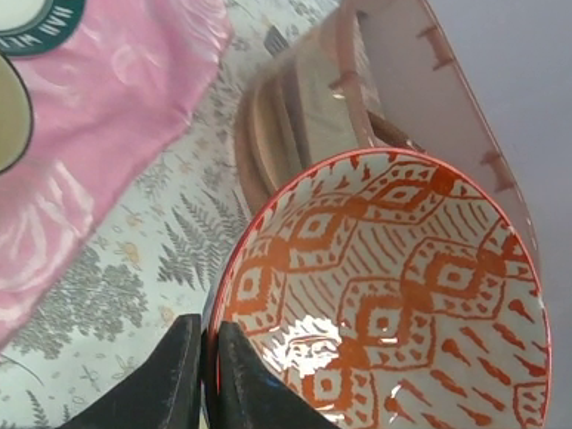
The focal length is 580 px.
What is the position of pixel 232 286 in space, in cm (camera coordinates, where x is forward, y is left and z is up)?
(17.2, 1.6, -2.1)

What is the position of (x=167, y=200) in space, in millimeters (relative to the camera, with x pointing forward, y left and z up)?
(491, 102, 12)

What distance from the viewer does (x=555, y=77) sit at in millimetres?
841

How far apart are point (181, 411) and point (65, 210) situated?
0.326 m

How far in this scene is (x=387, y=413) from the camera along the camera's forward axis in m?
0.196

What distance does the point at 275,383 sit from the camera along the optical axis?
0.317 ft

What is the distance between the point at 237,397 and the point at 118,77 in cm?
44.1

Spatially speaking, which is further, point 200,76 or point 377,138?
point 377,138

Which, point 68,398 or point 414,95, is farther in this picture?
point 414,95

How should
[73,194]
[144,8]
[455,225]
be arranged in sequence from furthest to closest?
[144,8], [73,194], [455,225]

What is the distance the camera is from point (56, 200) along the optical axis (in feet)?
1.241

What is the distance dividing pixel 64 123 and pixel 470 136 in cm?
52.4

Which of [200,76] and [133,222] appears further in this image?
[200,76]

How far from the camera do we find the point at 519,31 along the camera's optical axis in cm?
86.9

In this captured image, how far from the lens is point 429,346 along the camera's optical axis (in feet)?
0.662

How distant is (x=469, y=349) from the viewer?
0.198 metres

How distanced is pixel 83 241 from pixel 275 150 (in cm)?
27.4

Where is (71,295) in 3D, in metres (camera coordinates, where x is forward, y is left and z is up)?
(0.385, 0.148, -0.055)

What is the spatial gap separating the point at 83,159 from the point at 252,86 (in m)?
0.264

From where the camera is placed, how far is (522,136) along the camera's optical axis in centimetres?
85.9

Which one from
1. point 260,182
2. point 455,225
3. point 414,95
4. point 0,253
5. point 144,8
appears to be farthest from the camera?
point 414,95

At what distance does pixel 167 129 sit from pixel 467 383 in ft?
1.157

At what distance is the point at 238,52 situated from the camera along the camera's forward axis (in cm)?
65.2
